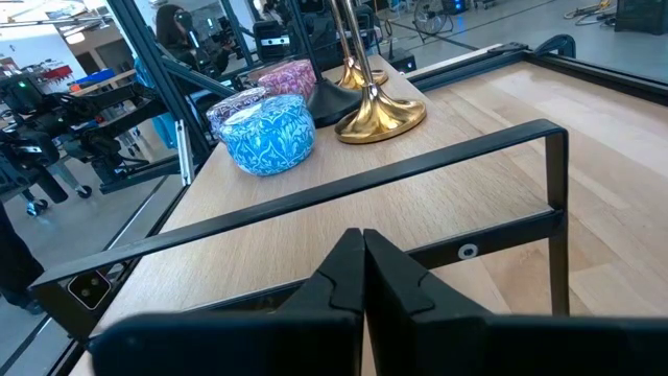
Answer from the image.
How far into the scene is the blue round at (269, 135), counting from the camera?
~21.2 cm
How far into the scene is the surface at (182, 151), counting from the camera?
~71.5 cm
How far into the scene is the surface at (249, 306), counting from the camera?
~13.8 cm
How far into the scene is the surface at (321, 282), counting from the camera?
~7.0 cm
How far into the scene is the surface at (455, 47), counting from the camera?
~375.0 cm
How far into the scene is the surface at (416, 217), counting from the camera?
~14.3 cm
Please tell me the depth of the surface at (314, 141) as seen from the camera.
~26.0 cm
